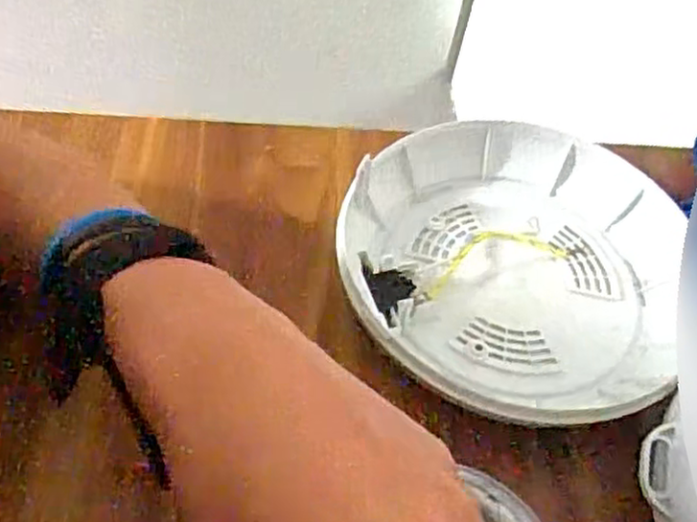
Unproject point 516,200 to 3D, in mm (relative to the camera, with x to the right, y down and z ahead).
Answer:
(108, -39, 461)

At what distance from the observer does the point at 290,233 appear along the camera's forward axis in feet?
1.50

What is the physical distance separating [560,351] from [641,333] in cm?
5.0

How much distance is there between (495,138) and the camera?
0.46 metres

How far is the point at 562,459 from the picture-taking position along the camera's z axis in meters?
0.36

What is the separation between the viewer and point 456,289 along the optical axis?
0.41 metres

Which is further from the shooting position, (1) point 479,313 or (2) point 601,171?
(2) point 601,171

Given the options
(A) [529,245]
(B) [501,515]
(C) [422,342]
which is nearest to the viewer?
(B) [501,515]

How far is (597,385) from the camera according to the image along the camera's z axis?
0.39 metres

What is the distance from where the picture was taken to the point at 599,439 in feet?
1.17

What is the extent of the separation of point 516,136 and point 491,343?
14.4 centimetres

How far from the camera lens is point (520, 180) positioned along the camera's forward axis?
0.47 metres

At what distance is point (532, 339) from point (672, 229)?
0.386 ft

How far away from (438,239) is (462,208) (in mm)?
31

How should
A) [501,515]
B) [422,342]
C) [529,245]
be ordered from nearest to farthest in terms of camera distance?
[501,515]
[422,342]
[529,245]

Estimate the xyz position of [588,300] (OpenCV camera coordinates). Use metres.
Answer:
(0.139, 0.023, 0.420)

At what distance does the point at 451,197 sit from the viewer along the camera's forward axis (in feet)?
1.50

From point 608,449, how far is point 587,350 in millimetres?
63

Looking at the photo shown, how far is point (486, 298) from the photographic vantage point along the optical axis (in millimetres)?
411

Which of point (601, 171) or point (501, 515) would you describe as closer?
point (501, 515)

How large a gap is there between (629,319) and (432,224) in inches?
4.93

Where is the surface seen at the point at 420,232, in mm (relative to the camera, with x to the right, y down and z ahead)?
(44, -18, 437)

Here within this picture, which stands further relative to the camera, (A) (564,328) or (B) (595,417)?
(A) (564,328)
